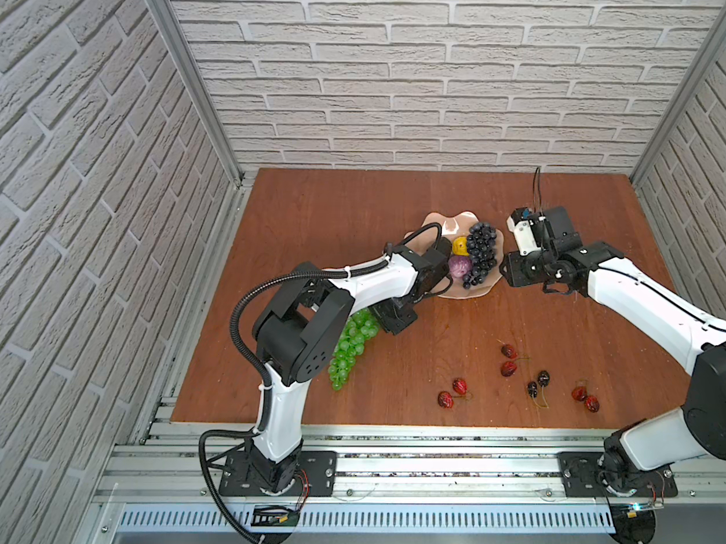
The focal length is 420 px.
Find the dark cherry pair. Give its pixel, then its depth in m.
(543, 377), 0.849 m
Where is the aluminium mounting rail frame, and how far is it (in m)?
(391, 479), 0.761 m
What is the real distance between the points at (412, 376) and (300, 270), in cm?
44.4
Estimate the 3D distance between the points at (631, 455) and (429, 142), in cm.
86.1
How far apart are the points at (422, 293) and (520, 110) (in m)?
0.626
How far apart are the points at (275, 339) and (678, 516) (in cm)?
75.6
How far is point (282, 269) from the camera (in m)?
1.031
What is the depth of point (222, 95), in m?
1.073
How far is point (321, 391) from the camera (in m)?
0.852
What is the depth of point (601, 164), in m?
1.269
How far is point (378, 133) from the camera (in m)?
1.172
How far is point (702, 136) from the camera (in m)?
1.012
